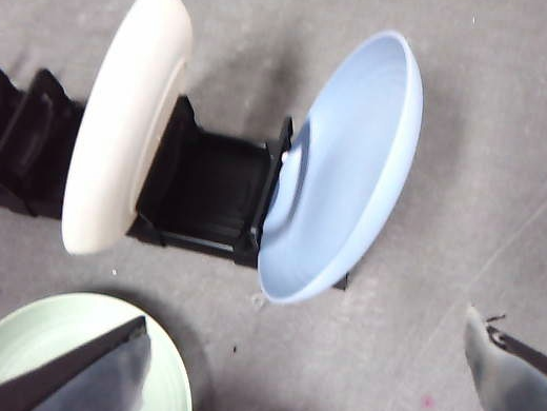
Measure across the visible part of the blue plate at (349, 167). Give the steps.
Actual size ≈ 17.6 cm
Opposite edges: (272, 301), (410, 49)
Apparent size = √((410 − 272)² + (301 − 49)²) = 287 px
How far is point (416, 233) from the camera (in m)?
0.413
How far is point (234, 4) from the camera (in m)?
0.509
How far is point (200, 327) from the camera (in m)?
0.397
